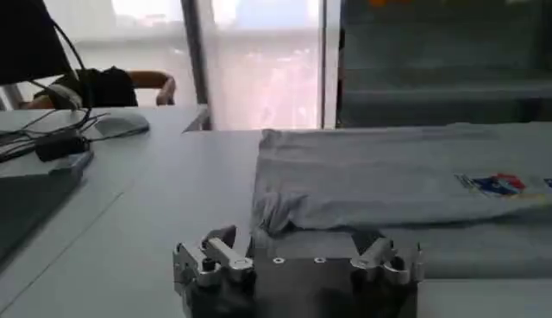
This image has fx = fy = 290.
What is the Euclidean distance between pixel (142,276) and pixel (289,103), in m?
about 1.47 metres

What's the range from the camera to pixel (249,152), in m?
about 0.45 metres

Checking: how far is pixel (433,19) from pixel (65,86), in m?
about 1.67 metres

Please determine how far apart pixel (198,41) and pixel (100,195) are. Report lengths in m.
about 1.38 metres

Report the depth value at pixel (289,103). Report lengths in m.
about 1.63 metres

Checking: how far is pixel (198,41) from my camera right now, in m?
about 1.53 metres

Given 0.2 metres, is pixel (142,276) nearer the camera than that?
no

